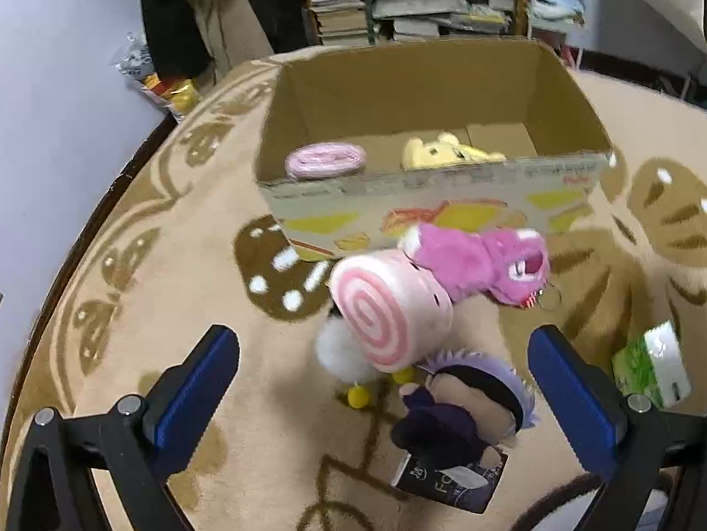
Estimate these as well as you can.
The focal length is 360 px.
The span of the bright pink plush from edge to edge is 43 millimetres.
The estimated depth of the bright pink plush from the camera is 231 millimetres.
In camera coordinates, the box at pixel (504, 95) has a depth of 330 millimetres.
